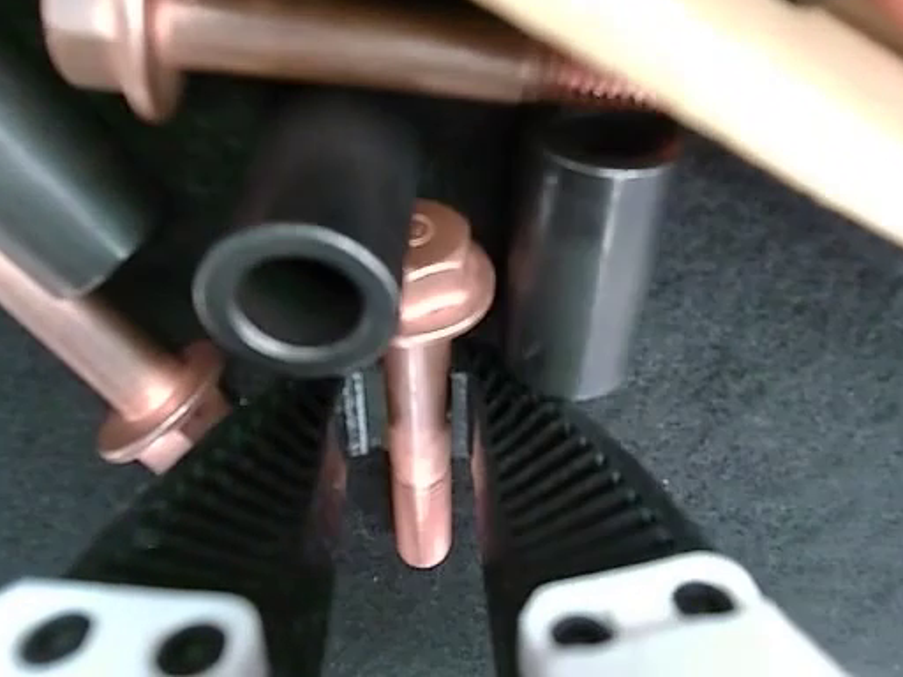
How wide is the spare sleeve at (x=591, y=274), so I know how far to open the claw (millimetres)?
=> 18 millimetres
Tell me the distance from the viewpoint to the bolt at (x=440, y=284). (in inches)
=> 3.9 inches
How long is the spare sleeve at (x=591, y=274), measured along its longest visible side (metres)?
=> 0.038 metres
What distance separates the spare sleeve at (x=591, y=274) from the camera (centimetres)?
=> 9.9 centimetres
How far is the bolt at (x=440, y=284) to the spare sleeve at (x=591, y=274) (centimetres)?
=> 1.9 centimetres
